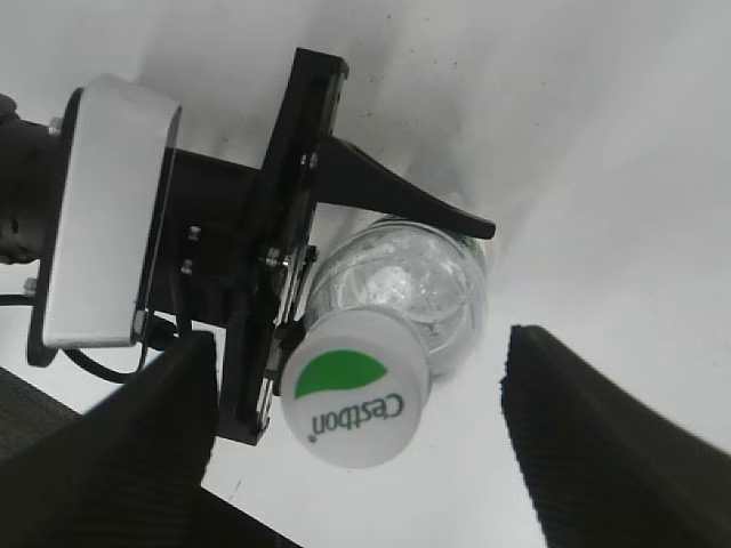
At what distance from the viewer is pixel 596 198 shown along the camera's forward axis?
0.937ft

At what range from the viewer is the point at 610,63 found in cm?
27.5

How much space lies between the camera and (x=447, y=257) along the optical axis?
0.665 ft

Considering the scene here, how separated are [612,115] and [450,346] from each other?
159mm

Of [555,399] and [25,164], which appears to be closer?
[555,399]

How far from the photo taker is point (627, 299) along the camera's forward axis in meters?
0.290

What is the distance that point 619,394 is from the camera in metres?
0.091

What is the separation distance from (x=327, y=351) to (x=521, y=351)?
4.2cm

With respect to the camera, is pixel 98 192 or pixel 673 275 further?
pixel 673 275

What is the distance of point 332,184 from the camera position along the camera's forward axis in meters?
0.221

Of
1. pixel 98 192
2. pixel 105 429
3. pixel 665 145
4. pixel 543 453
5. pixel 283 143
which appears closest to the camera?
pixel 105 429

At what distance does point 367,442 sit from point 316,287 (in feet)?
0.269

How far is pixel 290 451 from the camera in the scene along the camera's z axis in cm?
35.0

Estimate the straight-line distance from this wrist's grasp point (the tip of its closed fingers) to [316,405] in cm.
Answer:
1.4

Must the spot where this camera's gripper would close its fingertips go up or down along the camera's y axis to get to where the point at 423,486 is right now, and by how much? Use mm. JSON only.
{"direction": "down", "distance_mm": 113}

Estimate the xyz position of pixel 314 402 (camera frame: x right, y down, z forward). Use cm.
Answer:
(-1.2, 3.3, 12.5)

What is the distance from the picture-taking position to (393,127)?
30.4 centimetres

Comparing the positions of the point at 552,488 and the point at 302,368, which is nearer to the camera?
the point at 552,488

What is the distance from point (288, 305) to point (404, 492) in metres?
0.152

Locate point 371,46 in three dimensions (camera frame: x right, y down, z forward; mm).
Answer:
(2, -110, 300)

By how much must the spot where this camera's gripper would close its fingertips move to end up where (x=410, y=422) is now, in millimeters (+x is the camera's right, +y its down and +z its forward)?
(10, 12, 2)

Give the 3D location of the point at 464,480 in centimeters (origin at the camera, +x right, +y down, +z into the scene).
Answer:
(5.6, 13.2, 32.6)

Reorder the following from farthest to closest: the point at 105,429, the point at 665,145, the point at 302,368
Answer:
the point at 665,145
the point at 302,368
the point at 105,429

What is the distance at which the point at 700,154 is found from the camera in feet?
0.892

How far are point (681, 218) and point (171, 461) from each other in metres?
0.266

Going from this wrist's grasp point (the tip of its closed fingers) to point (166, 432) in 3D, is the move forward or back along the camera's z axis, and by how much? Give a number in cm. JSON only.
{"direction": "back", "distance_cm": 2.8}

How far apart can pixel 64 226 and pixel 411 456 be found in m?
0.243
